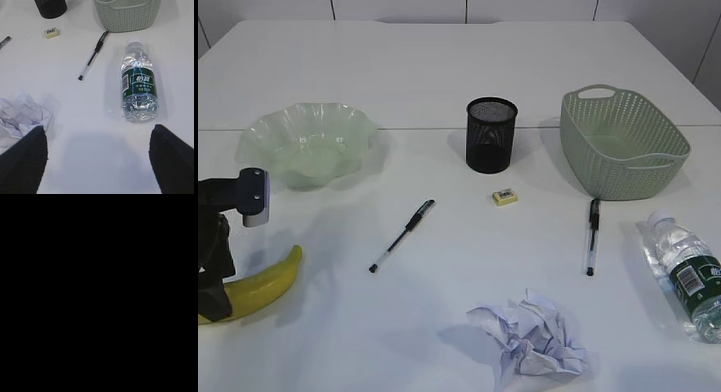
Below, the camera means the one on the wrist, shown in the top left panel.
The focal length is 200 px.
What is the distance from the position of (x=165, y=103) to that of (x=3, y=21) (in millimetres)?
505

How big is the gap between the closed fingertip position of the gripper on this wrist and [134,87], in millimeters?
219

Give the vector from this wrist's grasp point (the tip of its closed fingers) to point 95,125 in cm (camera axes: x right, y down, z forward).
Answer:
(-0.3, 3.3, 24.7)

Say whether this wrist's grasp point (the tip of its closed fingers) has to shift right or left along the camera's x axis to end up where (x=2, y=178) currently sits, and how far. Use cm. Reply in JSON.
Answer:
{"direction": "left", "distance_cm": 3.2}

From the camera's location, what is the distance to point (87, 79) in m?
0.42

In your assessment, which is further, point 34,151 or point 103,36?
point 103,36

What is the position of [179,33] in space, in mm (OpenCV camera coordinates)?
(189, -146, 451)

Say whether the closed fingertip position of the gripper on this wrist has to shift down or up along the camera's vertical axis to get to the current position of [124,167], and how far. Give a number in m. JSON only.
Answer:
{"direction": "down", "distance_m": 0.092}

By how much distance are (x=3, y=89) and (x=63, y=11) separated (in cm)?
27.1

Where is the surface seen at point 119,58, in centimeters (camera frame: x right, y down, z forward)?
(5.0, -8.8, 44.3)

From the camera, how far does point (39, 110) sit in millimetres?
376

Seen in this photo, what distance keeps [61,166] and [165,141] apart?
0.28 metres

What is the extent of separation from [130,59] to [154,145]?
0.28 meters

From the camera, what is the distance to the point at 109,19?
44.5 cm

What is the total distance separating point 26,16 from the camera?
1.879ft

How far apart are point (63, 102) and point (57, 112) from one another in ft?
0.08

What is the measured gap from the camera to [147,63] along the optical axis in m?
0.36

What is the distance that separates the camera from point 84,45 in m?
0.48

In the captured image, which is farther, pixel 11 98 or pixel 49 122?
pixel 11 98

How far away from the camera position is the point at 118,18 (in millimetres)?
439

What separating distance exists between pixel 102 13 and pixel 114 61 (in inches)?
4.39

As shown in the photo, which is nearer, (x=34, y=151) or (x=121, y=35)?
(x=34, y=151)

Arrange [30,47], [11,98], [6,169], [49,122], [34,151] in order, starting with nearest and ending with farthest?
[6,169], [34,151], [49,122], [11,98], [30,47]

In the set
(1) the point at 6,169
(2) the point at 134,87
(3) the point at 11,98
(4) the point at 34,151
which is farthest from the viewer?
(3) the point at 11,98

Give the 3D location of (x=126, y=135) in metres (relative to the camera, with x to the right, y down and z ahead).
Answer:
(0.051, 0.068, 0.350)

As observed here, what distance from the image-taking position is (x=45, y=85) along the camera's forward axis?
435 mm

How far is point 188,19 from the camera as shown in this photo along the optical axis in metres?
0.47
